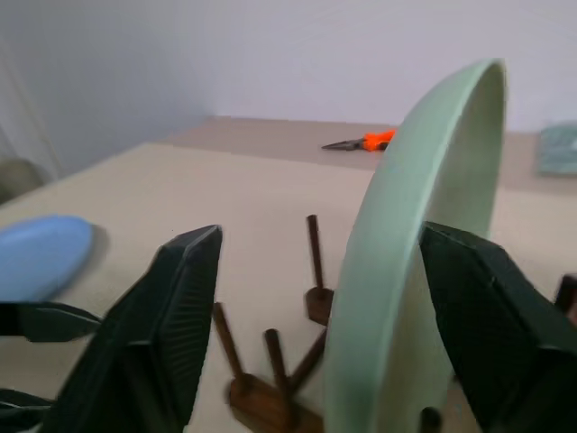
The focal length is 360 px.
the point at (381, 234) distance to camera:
9 centimetres
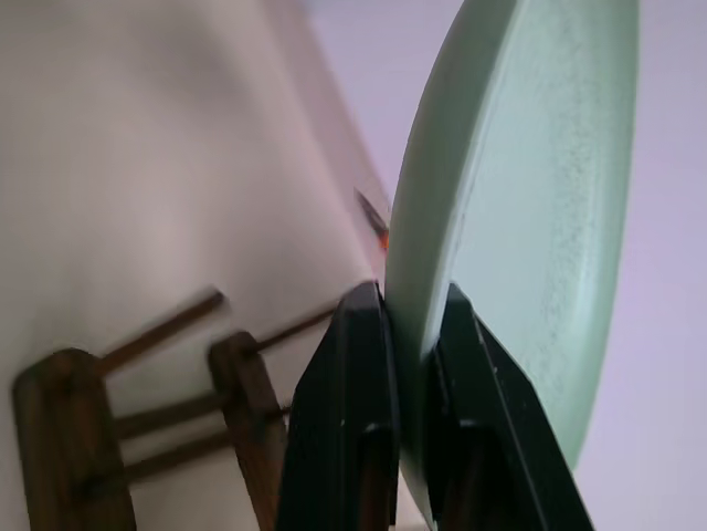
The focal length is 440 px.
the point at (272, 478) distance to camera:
22 centimetres
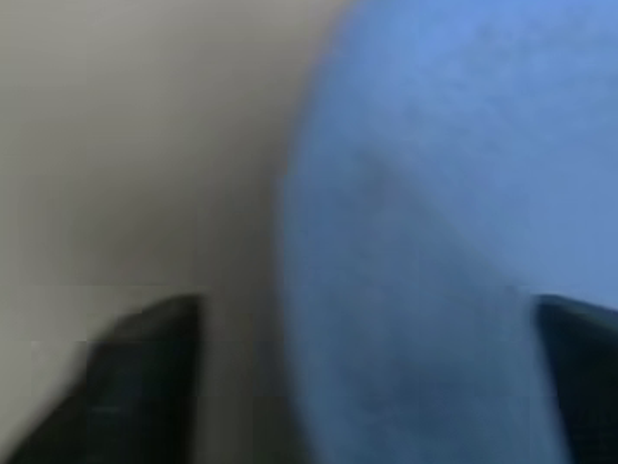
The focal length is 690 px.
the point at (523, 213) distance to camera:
14 centimetres
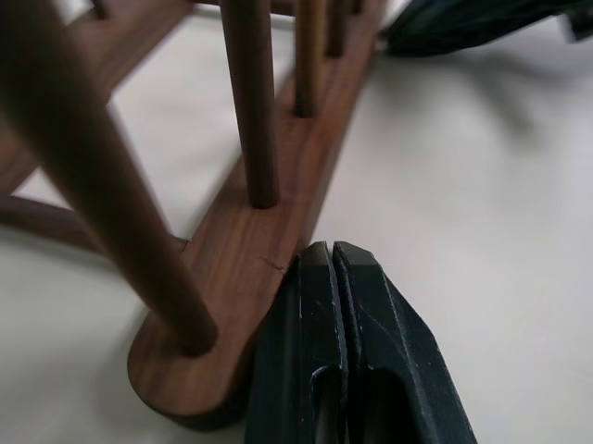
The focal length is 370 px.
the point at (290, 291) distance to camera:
7 centimetres
